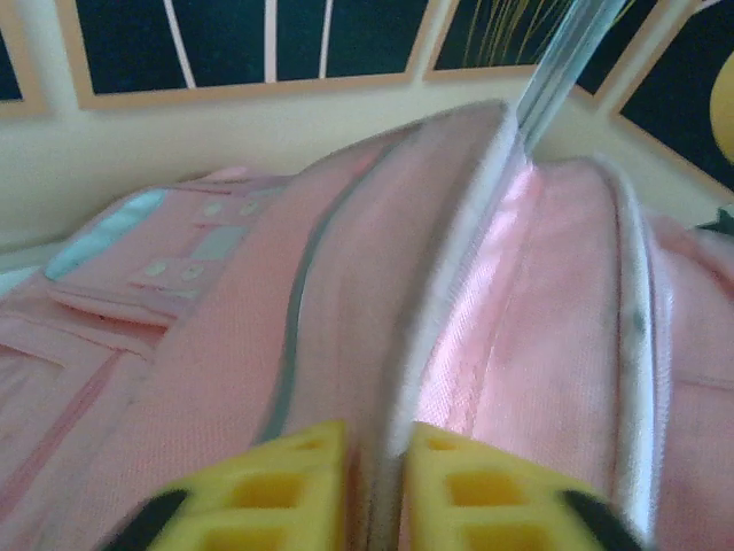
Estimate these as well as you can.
Check whether the point at 669,76 lies at a greater depth than the point at 502,464. Yes
Report the depth value at the point at 68,141. Report lengths in inches. Answer in a sentence. Seen from the camera, the point at 68,141 lies at a depth of 13.4 inches.
is the point at 413,83 further away than 40 inches from cam No
how far away is the point at 360,137 from the camera in this shot
Report lengths in inches. Answer in a sentence. The point at 360,137 is at a depth of 20.7 inches.
depth of the point at 357,76
Report lengths in inches. Answer in a sentence. The depth of the point at 357,76 is 18.1 inches.
distance from camera to the point at 122,113, in inches? Answer in a sentence. The point at 122,113 appears at a camera distance of 13.7 inches.
